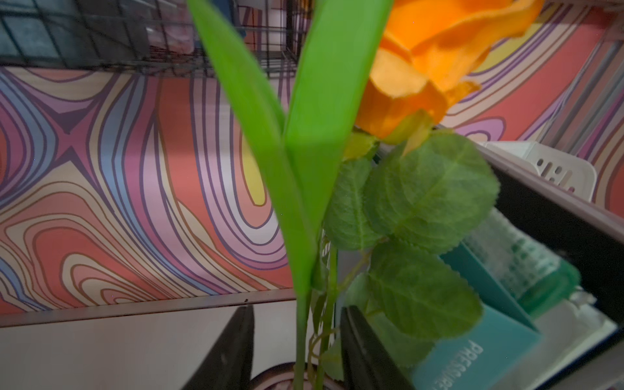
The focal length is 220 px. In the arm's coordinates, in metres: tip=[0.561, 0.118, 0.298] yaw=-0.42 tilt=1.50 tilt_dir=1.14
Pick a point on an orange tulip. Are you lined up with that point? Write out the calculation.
Orange tulip: at (440, 35)
Where the gripper would land, going straight down: (302, 321)
Offset right in the picture ≈ 0.036 m
Offset up in the picture ≈ 0.024 m
Picture right, in the arm's axes = (cos(yaw), sin(yaw)) = (cos(-0.42), sin(-0.42)) = (0.913, -0.408)
Picture up, in the arm's axes = (-sin(yaw), cos(yaw)) = (0.408, 0.913)
Move = offset right × picture right + offset up × picture up = 0.036 × (0.913, -0.408) + 0.024 × (0.408, 0.913) = (0.043, 0.007) m
Goal = tip + move = (0.561, 0.118) + (0.043, 0.007) = (0.604, 0.125) m
Distance to move = √(0.043² + 0.007²) = 0.044 m
Lined up (within 0.02 m)? 0.044 ≥ 0.02, so no
